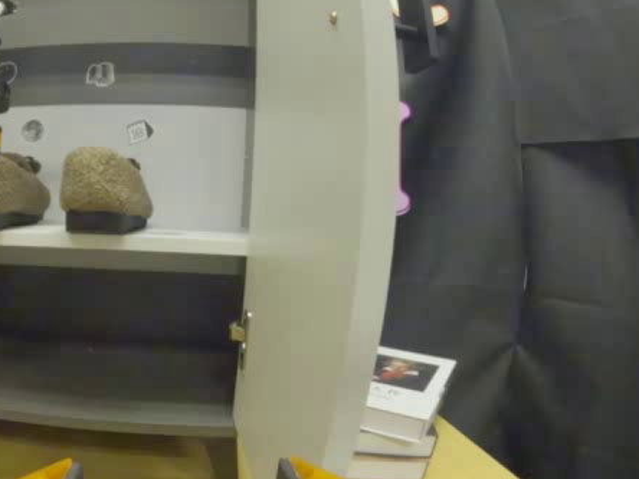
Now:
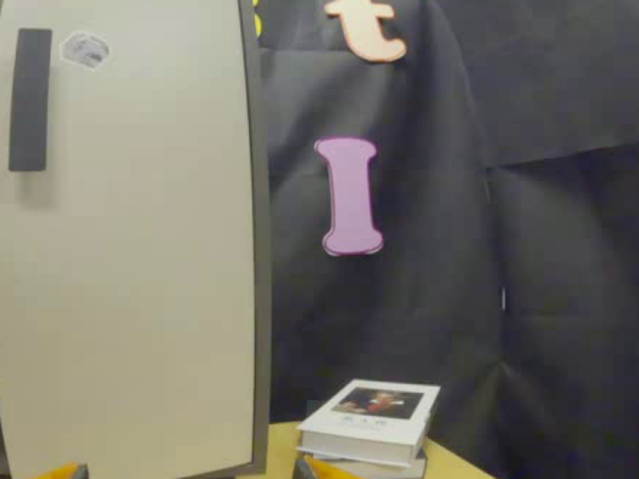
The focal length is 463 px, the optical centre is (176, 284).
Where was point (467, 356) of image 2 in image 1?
[482, 333]
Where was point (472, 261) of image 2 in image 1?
[498, 236]
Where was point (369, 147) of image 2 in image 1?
[403, 109]
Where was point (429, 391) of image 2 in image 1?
[445, 365]
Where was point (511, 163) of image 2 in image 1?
[545, 141]
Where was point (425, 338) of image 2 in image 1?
[443, 309]
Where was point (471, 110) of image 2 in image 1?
[509, 83]
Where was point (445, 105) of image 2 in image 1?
[483, 76]
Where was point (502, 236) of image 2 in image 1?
[531, 215]
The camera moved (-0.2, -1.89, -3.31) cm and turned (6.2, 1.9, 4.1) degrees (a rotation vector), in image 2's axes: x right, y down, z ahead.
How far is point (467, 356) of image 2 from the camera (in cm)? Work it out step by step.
Same point in image 1: (482, 333)
Lens distortion: too large to triangulate
Depth by eye ≈ 100.2 cm
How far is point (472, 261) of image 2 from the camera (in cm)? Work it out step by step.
Same point in image 1: (498, 236)
Lens distortion: too large to triangulate
Depth by eye ≈ 98.1 cm
